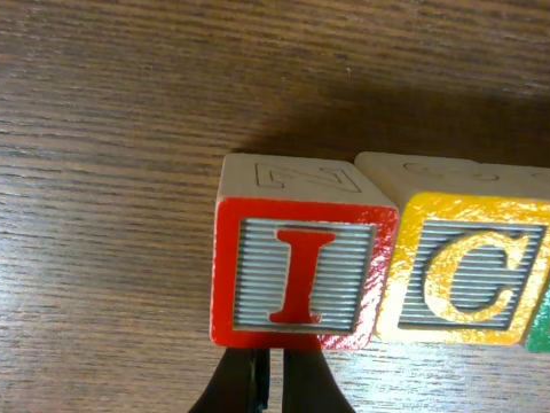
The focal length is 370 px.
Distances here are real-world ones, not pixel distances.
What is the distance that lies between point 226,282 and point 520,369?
10.8 centimetres

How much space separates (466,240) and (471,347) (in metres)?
0.066

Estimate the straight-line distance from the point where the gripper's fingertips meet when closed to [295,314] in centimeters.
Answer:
3.4

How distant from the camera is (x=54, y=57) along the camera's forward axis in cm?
7.6

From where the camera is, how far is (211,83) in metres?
0.080

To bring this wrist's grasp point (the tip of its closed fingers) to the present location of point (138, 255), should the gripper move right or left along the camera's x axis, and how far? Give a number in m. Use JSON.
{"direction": "left", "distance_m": 0.031}

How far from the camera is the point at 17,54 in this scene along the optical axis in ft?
0.246

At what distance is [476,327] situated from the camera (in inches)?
2.80

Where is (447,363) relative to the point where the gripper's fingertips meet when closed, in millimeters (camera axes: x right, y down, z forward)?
(57, 14, 19)

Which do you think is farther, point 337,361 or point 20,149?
point 337,361

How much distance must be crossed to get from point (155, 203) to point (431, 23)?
0.241ft

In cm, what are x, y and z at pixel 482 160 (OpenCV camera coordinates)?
(5.0, -1.1, 9.2)

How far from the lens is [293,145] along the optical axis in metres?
0.087

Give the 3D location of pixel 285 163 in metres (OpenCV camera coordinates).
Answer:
(0.002, -0.009, 0.080)

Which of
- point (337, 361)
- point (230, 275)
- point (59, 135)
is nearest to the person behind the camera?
point (230, 275)

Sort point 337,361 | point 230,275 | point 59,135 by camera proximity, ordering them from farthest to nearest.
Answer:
1. point 337,361
2. point 59,135
3. point 230,275

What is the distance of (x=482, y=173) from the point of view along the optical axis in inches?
3.09

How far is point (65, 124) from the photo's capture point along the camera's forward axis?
0.264 ft

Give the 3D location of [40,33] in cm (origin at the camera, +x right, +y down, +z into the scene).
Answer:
(-4.8, -3.5, 7.4)

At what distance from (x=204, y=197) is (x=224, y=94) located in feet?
0.080

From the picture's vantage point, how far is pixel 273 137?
0.280ft

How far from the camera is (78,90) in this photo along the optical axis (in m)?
0.079

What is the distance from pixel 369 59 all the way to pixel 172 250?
65 millimetres

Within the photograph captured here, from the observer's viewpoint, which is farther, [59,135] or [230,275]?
[59,135]

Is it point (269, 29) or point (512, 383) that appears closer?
point (269, 29)

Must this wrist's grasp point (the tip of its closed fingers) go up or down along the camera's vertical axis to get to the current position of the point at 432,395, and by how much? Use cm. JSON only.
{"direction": "down", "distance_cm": 2.6}

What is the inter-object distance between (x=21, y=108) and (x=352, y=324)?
82 mm
